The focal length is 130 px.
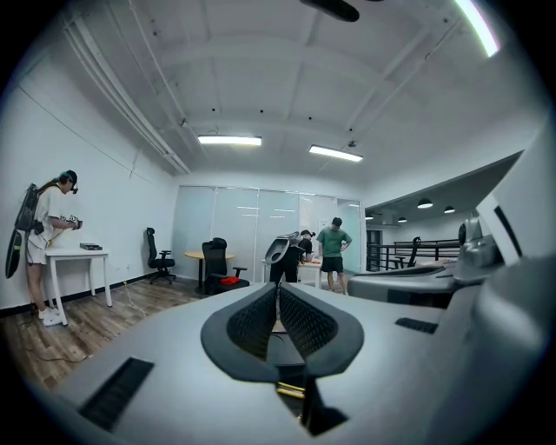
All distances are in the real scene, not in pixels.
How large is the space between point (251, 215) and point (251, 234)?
46.4 cm

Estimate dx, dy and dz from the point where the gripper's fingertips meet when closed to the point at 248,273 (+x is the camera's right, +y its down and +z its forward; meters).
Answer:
(-0.692, 1.176, 2.803)

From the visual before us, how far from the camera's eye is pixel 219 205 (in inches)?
121.04

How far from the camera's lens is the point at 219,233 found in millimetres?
2969

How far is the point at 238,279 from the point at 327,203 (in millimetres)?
2931

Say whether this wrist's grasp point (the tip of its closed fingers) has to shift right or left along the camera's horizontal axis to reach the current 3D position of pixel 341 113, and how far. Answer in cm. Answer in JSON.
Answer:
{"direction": "right", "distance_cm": 140.0}

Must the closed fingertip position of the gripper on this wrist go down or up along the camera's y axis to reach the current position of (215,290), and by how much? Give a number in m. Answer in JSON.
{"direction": "down", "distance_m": 0.843}

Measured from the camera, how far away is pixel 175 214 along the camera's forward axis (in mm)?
2889

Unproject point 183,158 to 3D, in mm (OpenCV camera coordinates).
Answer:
(-2609, -1741, 3010)

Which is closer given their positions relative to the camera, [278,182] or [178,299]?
[178,299]

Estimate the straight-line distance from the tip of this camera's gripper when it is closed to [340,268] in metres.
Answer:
2.56

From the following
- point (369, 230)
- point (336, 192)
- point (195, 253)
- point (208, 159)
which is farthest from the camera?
point (369, 230)

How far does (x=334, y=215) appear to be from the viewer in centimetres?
350.3

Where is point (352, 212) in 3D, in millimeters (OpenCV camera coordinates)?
(2305, -259, 3715)

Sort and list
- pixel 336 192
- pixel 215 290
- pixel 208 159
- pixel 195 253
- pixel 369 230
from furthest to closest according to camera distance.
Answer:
pixel 369 230 > pixel 336 192 > pixel 208 159 > pixel 195 253 > pixel 215 290

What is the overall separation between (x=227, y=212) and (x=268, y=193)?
3.690 feet

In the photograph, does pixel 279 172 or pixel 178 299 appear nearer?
pixel 178 299

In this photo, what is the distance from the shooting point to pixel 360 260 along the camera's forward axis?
11.413 feet

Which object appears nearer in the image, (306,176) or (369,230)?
(306,176)

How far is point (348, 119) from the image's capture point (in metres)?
2.33

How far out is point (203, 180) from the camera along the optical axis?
123.11 inches

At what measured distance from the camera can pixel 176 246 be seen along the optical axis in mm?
2785

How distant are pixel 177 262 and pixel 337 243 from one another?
11.987 ft

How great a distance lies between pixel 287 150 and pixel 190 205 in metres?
2.97

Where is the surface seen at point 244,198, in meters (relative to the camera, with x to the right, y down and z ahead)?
(-0.815, -0.557, 3.190)

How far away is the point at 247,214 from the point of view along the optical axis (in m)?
3.13

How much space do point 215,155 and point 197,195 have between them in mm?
1245
